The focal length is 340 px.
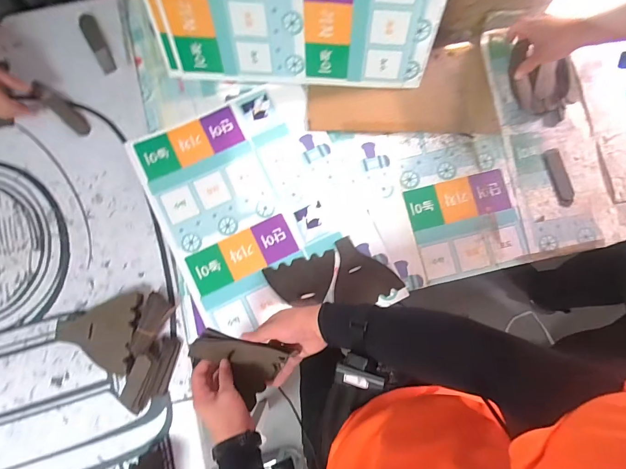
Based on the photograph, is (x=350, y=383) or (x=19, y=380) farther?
(x=19, y=380)

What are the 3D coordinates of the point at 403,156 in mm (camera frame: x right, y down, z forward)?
(196, -168, 734)

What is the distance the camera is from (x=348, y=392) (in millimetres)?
515

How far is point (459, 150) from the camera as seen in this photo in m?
0.733

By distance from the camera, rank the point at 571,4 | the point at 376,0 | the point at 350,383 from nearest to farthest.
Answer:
1. the point at 350,383
2. the point at 376,0
3. the point at 571,4

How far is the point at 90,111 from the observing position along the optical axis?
2.407 ft

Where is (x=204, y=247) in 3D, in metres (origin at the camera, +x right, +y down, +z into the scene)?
(-0.218, 0.026, 0.691)

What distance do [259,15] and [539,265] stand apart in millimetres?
1400

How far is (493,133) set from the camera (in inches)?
28.95

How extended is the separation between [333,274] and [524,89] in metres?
0.574

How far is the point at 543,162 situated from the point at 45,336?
1.096 m

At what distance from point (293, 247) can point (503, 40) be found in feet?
2.133

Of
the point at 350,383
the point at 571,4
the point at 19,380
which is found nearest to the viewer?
the point at 350,383

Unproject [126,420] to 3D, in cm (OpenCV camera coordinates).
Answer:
(-35.9, 35.8, 65.5)

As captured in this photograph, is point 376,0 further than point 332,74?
No

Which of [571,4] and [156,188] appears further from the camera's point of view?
[571,4]

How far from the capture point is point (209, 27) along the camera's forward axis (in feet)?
2.174

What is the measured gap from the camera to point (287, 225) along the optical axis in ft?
2.305

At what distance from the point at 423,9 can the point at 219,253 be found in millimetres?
585

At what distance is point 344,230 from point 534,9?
1.976 feet

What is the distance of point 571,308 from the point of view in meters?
1.339

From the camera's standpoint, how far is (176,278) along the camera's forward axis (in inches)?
27.07

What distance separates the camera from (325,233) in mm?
701
